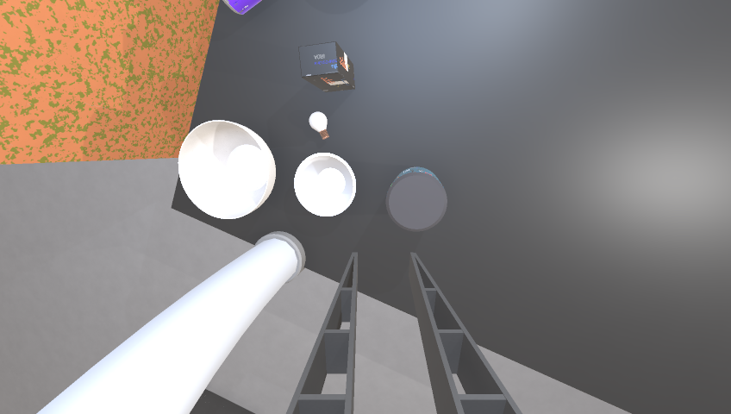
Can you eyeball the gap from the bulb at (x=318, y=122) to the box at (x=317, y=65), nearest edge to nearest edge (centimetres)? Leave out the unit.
3.1
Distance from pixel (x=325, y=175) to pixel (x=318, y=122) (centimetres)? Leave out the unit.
8.3
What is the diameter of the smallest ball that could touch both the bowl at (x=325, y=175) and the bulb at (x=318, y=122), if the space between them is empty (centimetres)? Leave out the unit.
2.8
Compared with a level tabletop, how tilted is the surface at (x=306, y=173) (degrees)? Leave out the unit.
60
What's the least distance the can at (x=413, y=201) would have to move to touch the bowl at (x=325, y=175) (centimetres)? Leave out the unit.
5.1
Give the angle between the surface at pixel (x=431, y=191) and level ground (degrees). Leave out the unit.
0
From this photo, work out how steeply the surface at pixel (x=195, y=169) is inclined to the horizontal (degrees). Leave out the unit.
73
